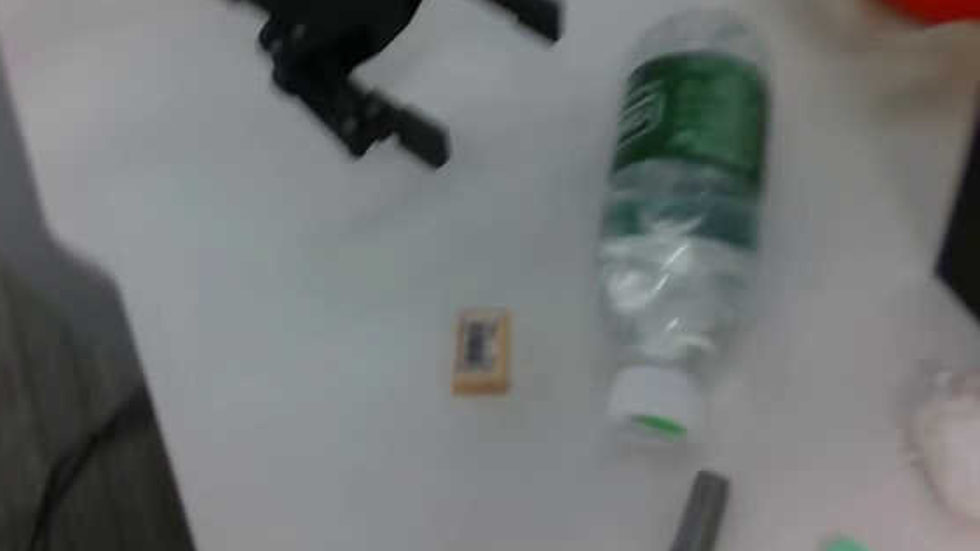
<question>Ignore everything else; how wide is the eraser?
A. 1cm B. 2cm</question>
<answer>B. 2cm</answer>
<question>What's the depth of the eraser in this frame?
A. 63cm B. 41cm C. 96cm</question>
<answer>B. 41cm</answer>
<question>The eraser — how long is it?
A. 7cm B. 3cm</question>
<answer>B. 3cm</answer>
